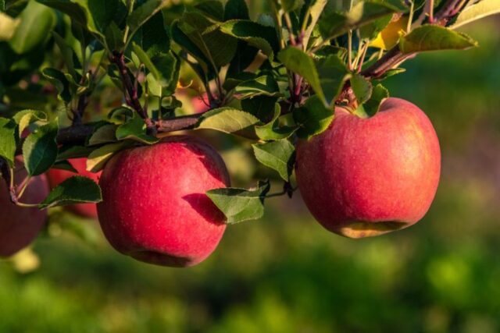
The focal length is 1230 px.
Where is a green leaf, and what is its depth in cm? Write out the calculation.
Position in the image: (434, 40)
Opposite edges: (399, 40), (475, 40)
Span in pixels = 475 - 399 = 76 px
Physical span ≈ 4.0 cm
Distance from the camera = focal length * physical span / span in pixels = 1230 * 4.0 / 76 = 64.7 cm
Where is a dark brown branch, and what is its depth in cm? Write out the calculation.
Position in the image: (128, 85)
Opposite edges: (115, 52), (148, 125)
Span in pixels = sqrt((148 - 115)^2 + (125 - 52)^2) = 80 px
Physical span ≈ 4.6 cm
Distance from the camera = focal length * physical span / span in pixels = 1230 * 4.6 / 80 = 70.7 cm
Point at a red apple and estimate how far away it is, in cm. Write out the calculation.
Position in the image: (371, 170)
Opposite edges: (307, 204), (435, 136)
Span in pixels = sqrt((435 - 307)^2 + (204 - 136)^2) = 145 px
Physical span ≈ 8.4 cm
Distance from the camera = focal length * physical span / span in pixels = 1230 * 8.4 / 145 = 71.3 cm
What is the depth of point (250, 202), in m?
0.71
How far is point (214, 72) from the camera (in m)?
0.75
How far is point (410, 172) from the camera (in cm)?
71.0
